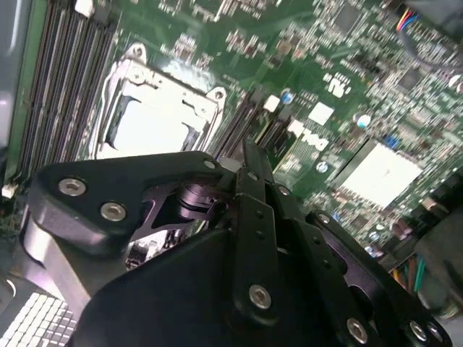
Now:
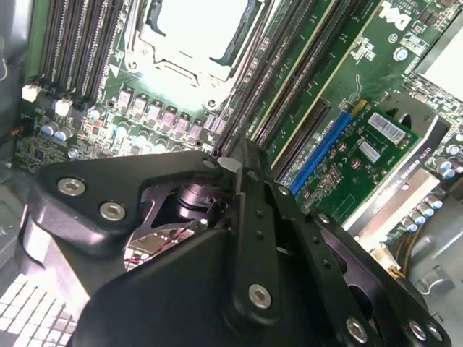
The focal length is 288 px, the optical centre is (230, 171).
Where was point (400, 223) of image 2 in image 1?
hidden
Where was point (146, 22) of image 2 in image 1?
[105, 141]
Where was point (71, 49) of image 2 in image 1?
[43, 155]
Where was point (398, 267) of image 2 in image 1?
hidden
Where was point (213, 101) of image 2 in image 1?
hidden
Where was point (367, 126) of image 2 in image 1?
hidden
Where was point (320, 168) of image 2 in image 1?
hidden
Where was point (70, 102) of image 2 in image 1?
hidden
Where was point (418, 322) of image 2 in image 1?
on the gripper
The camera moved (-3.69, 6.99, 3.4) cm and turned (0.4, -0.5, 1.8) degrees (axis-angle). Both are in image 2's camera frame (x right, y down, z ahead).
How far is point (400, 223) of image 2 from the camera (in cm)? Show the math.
Same point in image 1: hidden, so can't triangulate
Depth ≈ 24.6 cm
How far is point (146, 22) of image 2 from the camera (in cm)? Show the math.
Same point in image 1: (105, 141)
Lens distortion: small
Corrected for the turn = (105, 141) rotated by (-0.4, 0.5, -1.8) degrees = (107, 147)
Parallax in y = 147 − 22 = 125 px
Pixels from centre = 147 − 171 = -24 px
Depth = (focal length × move down − pixels from centre × move ahead) ÷ parallax = (288 × 6.99 − (-24) × 3.4) ÷ 125 = (2013.12 − (-81.6)) ÷ 125 = 2094.72 ÷ 125 = 16.8 cm
